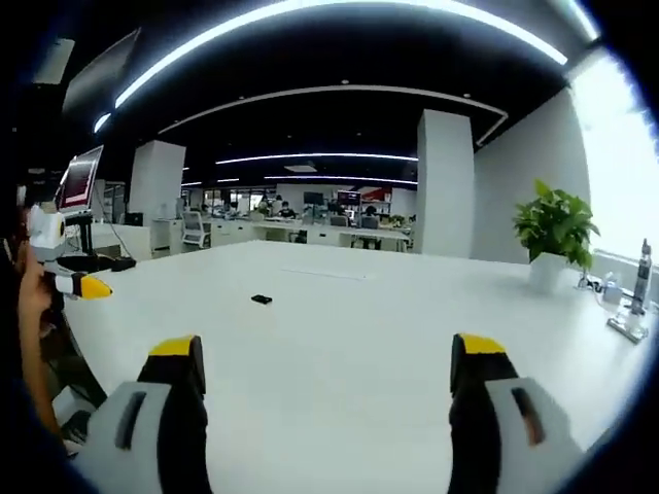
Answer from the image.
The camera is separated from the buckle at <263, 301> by 16.5 in.
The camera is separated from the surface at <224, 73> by 77.7 in.
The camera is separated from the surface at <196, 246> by 120.1 in.
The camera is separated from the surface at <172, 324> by 10.2 in.
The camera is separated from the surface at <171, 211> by 152.3 in.
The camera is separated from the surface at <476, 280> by 26.5 in.
